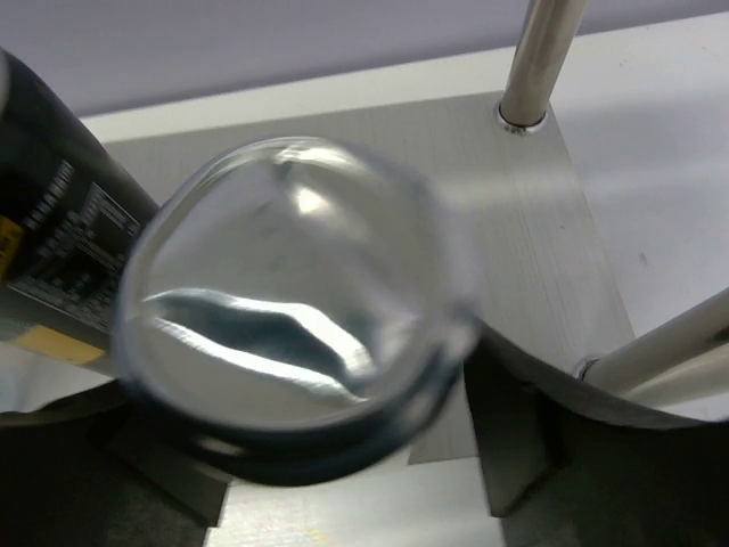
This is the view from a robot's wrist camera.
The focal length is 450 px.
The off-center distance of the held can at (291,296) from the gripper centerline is 14mm left.
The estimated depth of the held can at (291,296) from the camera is 106mm.
